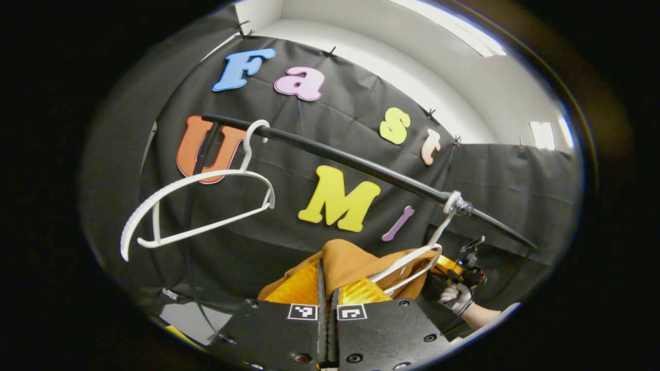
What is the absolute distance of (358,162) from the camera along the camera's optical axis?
0.618 feet

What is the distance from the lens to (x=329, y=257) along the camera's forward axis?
0.132 meters

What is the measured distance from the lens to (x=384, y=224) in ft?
2.740

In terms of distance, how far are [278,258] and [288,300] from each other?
2.264 feet

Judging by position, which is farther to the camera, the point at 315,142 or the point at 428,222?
the point at 428,222

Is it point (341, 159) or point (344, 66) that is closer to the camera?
point (341, 159)

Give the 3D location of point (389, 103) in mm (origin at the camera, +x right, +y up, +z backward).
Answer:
(331, 522, -746)

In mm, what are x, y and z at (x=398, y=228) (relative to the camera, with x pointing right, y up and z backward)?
(397, -259, -849)

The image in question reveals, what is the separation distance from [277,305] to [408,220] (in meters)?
0.954

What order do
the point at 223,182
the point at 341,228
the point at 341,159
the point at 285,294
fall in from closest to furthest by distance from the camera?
the point at 285,294, the point at 341,159, the point at 223,182, the point at 341,228

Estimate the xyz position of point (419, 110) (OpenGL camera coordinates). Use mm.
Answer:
(582, 567, -825)

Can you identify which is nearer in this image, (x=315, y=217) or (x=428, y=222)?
(x=315, y=217)

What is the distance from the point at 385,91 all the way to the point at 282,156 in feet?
2.281

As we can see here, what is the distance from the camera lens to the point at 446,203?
162 mm

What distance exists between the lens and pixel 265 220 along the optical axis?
62.8 cm

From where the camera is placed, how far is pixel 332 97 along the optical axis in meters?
0.652

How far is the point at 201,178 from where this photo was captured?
0.453 ft

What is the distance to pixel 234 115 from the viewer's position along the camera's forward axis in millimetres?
544

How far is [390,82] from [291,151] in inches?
33.26

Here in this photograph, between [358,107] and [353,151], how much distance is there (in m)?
0.262

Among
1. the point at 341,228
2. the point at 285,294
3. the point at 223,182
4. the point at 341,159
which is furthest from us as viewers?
the point at 341,228

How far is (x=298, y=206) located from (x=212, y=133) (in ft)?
1.578

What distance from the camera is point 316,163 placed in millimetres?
659
